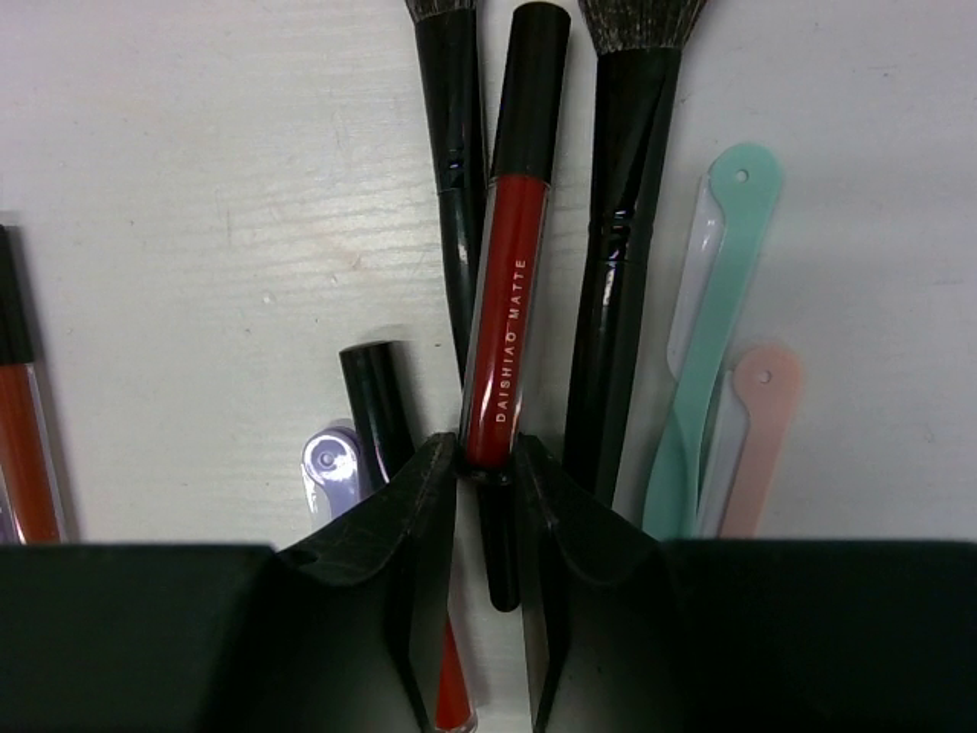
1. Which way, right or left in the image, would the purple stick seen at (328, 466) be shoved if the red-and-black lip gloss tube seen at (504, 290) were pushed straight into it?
left
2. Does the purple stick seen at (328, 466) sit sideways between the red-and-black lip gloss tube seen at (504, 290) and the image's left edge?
yes
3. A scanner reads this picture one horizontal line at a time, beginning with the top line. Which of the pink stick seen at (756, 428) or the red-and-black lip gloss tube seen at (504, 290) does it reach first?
the red-and-black lip gloss tube
